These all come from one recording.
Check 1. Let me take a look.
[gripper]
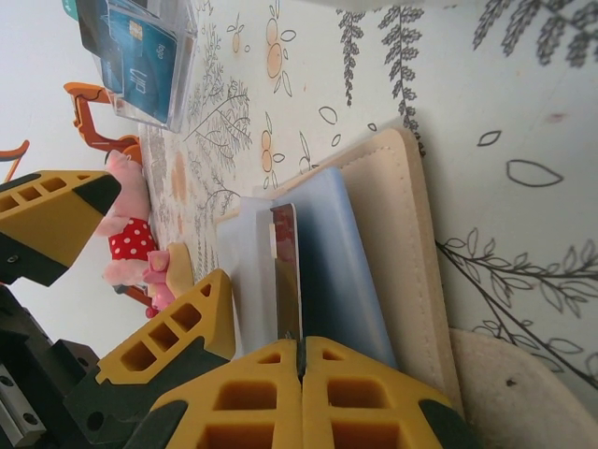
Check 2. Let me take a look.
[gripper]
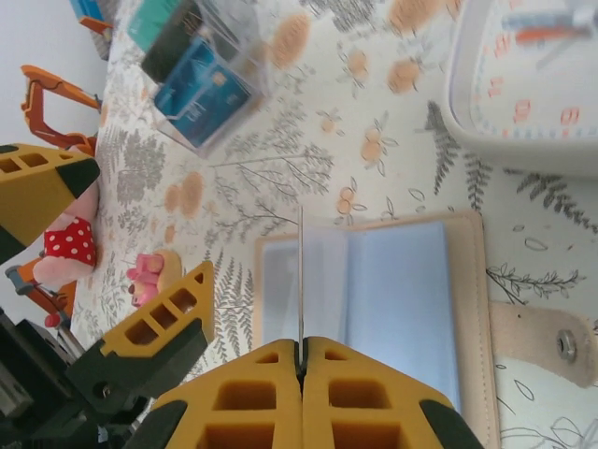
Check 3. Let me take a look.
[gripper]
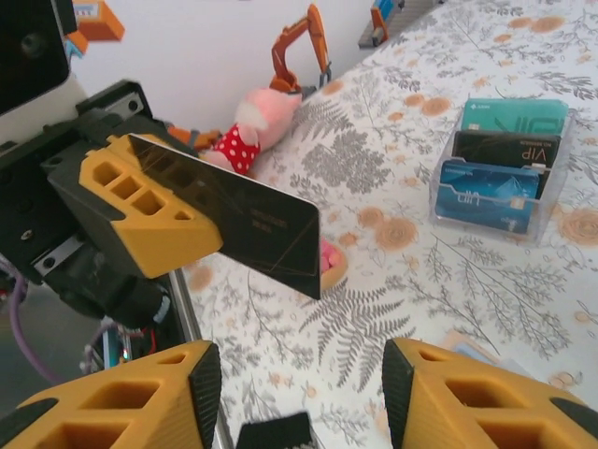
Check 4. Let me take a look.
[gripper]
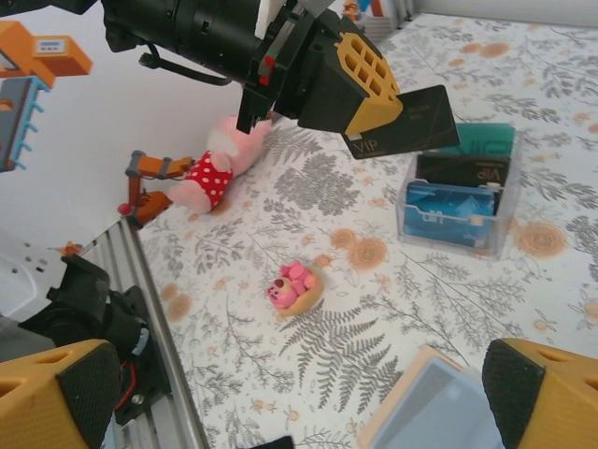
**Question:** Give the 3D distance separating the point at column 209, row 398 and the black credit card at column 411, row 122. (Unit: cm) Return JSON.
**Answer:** {"value_cm": 34.4}

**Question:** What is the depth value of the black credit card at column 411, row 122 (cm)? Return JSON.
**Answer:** {"value_cm": 25.9}

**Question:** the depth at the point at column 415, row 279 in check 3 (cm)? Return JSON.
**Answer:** {"value_cm": 36.9}

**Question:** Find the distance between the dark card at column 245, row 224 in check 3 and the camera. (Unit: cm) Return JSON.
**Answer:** {"value_cm": 13.9}

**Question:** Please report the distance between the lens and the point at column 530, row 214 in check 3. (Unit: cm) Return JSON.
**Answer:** {"value_cm": 33.0}

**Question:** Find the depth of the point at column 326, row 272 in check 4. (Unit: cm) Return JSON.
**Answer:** {"value_cm": 43.8}

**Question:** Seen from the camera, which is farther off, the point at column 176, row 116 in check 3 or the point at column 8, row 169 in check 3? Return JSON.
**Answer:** {"value": "point at column 176, row 116 in check 3"}

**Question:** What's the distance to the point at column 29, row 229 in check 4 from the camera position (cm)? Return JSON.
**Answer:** {"value_cm": 64.7}

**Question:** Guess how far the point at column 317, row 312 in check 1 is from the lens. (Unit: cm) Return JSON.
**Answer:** {"value_cm": 10.4}

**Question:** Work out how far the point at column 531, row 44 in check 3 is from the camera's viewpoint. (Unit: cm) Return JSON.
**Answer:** {"value_cm": 51.4}

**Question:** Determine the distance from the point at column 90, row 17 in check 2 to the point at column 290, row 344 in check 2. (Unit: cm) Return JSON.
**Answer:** {"value_cm": 82.5}

